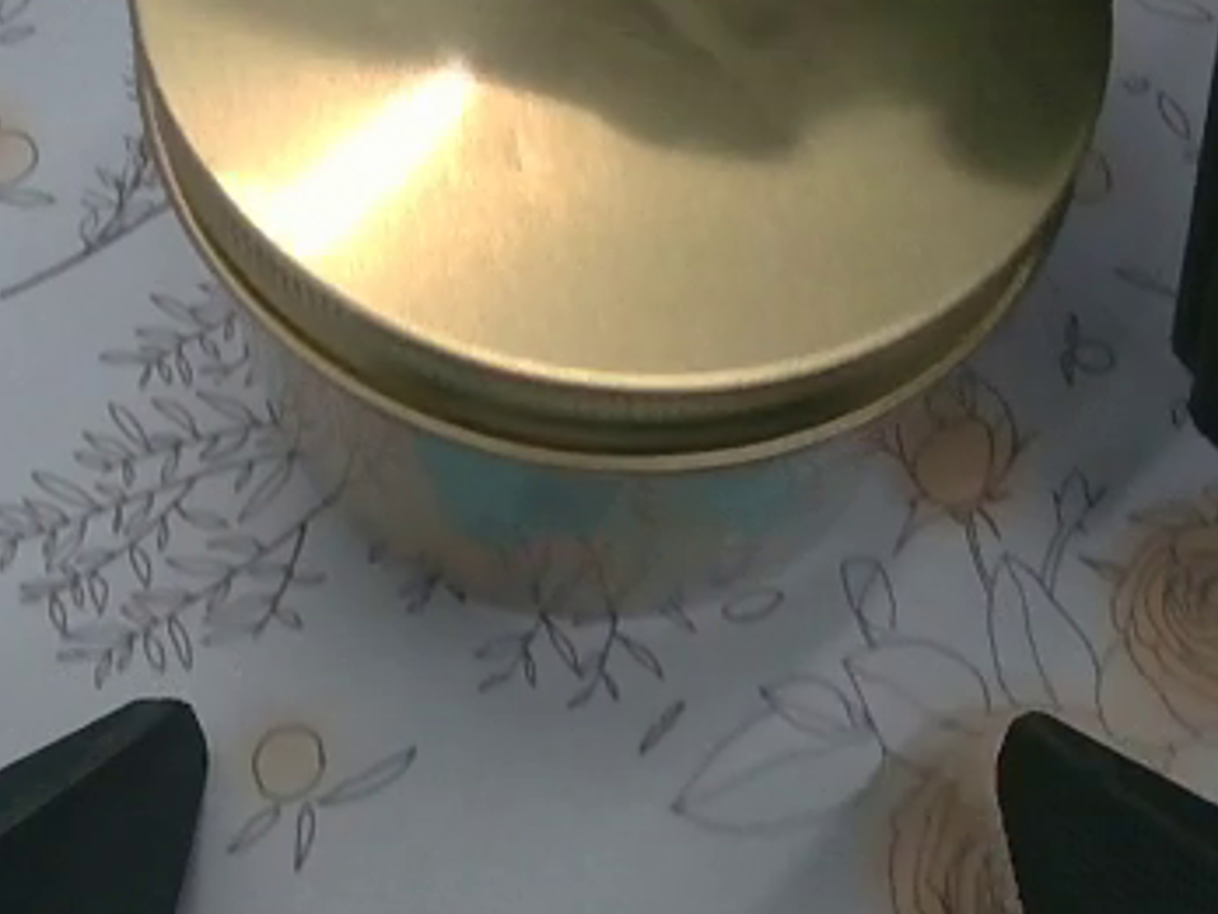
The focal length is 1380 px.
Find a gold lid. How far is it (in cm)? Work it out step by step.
Location: (642, 71)
Edges: (148, 91), (1100, 91)
Apparent span = 1100 - 148 = 952 px
Actual span ~ 7.6 cm
Depth = focal length * actual span / apparent span = 1380 * 7.6 / 952 = 11.0 cm
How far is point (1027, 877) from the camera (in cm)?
14.2
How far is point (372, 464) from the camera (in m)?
0.14
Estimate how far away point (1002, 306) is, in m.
0.11
